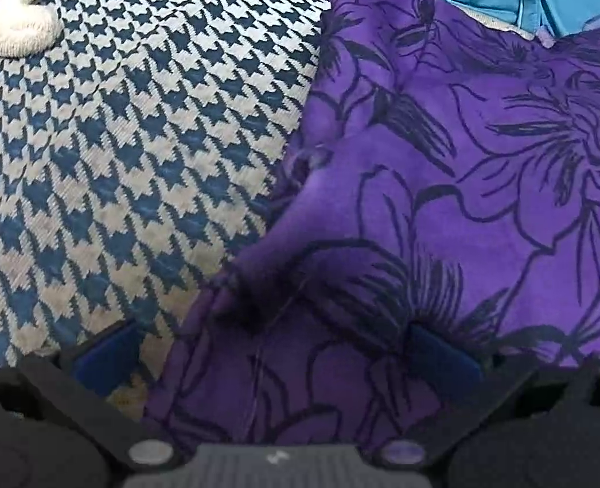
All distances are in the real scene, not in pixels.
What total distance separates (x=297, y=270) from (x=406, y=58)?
0.379 feet

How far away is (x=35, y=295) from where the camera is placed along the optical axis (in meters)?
0.150

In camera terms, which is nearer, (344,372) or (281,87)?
(344,372)

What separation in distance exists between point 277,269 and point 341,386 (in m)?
0.042

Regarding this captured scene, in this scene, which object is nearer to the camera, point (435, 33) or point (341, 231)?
point (341, 231)

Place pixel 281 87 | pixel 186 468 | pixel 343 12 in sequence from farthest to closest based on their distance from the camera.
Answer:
1. pixel 281 87
2. pixel 343 12
3. pixel 186 468

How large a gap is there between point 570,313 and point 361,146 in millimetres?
96

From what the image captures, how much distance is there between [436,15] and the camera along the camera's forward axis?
0.688ft

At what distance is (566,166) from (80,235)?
0.692ft

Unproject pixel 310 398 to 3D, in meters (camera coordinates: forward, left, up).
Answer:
(0.128, -0.004, -0.048)

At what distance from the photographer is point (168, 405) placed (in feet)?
0.379

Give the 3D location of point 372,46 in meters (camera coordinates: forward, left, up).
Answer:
(0.168, -0.032, 0.083)

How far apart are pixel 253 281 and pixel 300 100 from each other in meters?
0.132

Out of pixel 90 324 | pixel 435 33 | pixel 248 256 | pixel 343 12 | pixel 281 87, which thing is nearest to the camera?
pixel 248 256

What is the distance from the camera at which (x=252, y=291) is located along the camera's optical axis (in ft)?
0.412

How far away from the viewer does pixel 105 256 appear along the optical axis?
0.545 ft

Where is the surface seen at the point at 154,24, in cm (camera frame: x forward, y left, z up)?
(25.0, 9.7, 14.8)

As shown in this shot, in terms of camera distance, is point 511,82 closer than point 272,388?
No

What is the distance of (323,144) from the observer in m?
0.130

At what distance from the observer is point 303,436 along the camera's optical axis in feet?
0.403

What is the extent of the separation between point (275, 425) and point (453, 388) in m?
0.054

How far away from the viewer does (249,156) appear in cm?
19.9

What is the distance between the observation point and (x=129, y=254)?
16.8cm
